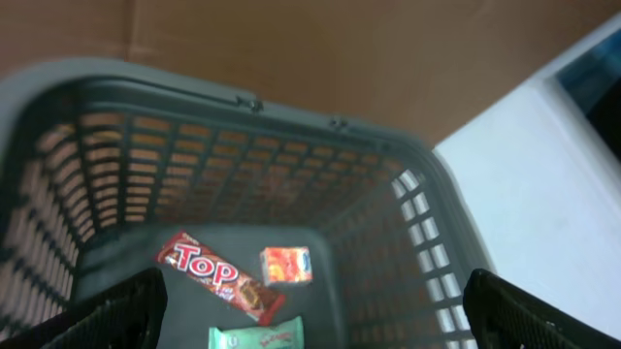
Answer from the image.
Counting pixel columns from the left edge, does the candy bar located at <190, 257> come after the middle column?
No.
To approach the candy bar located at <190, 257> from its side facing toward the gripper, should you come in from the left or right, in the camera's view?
Right.
